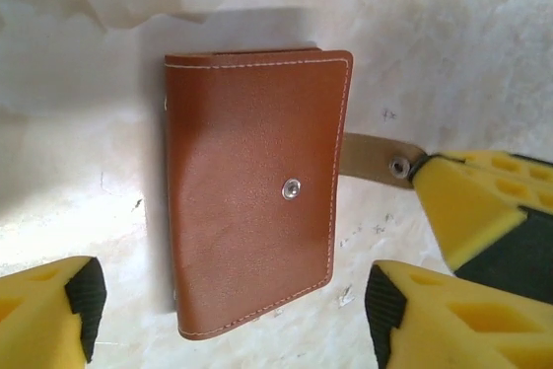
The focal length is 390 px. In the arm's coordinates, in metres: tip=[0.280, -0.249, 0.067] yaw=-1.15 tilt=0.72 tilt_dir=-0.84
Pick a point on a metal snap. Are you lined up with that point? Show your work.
Metal snap: pixel (291, 188)
Where the gripper would land if it went straight down: (134, 205)
Offset right in the image ≈ 0.054 m
Offset up in the image ≈ -0.001 m
Image right, in the arm's axes = (cos(yaw), sin(yaw)) = (cos(-1.15), sin(-1.15)) = (0.408, -0.913)
Image up, in the arm's axes = (-sin(yaw), cos(yaw)) = (0.913, 0.408)
Move = offset right * image right + offset up * image up = 0.054 * (0.408, -0.913) + (-0.001) * (0.913, 0.408) = (0.021, -0.050) m
Target = tip + move = (0.280, -0.249) + (0.021, -0.050) = (0.301, -0.299) m
Distance to move = sqrt(0.021^2 + (-0.050)^2) = 0.054 m
Lined up (within 0.02 m)? 0.054 >= 0.02, so no
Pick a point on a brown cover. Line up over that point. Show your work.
Brown cover: pixel (255, 117)
Where the gripper would land if it went straight down: (134, 205)
Offset right in the image ≈ 0.036 m
Offset up in the image ≈ 0.030 m
Image right, in the arm's axes = (cos(yaw), sin(yaw)) = (cos(-1.15), sin(-1.15)) = (0.408, -0.913)
Image up, in the arm's axes = (-sin(yaw), cos(yaw)) = (0.913, 0.408)
Move = offset right * image right + offset up * image up = 0.036 * (0.408, -0.913) + 0.030 * (0.913, 0.408) = (0.042, -0.021) m
Target = tip + move = (0.280, -0.249) + (0.042, -0.021) = (0.322, -0.270) m
Distance to move = sqrt(0.042^2 + (-0.021)^2) = 0.047 m
Lined up before moving (within 0.02 m)? 0.047 >= 0.02, so no
